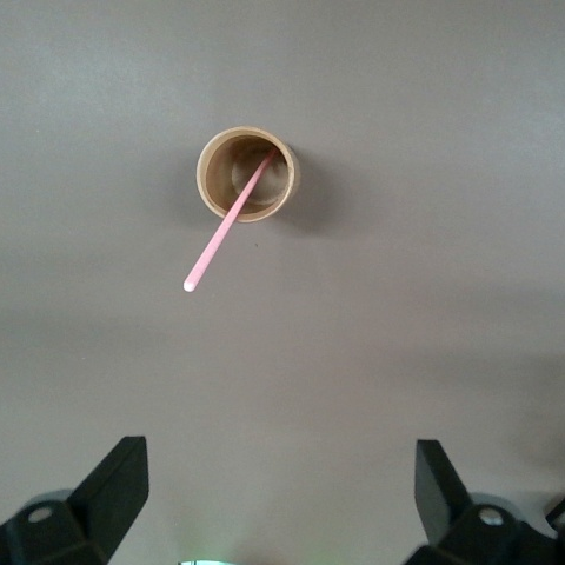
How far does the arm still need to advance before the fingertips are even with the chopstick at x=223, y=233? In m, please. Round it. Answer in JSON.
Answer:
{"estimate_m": 0.21}
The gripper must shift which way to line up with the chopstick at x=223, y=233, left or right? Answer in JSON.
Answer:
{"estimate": "left"}
